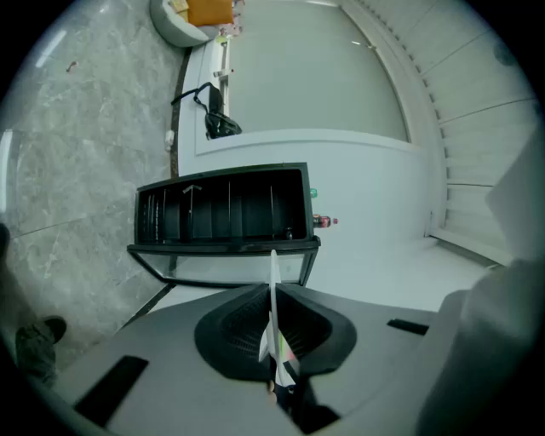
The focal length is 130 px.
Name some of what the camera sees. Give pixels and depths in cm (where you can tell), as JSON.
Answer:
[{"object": "fridge", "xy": [224, 213]}, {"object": "plate", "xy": [272, 282]}, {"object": "bag", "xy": [217, 120], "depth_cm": 85.4}]

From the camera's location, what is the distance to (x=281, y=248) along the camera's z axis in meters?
0.525

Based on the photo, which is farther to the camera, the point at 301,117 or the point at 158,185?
the point at 301,117

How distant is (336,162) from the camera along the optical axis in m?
0.918

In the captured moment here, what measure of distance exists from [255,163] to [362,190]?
890 millimetres

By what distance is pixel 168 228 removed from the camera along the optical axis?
770 millimetres

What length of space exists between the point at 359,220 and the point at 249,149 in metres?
1.042

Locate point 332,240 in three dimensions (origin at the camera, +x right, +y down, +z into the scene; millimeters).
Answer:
(476, 168, 952)

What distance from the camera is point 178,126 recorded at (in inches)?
33.66

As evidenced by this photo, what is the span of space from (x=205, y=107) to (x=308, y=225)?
125.9 centimetres

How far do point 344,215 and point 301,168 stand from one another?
600mm

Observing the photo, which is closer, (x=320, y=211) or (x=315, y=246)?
(x=315, y=246)

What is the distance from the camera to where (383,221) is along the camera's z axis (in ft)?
3.040

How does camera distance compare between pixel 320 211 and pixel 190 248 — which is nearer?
pixel 190 248

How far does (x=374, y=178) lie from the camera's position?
3.008ft

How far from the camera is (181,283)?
30.85 inches

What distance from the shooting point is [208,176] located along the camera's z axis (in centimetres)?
59.5

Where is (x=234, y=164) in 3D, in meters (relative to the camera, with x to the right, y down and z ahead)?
(-0.290, -0.424, 0.933)
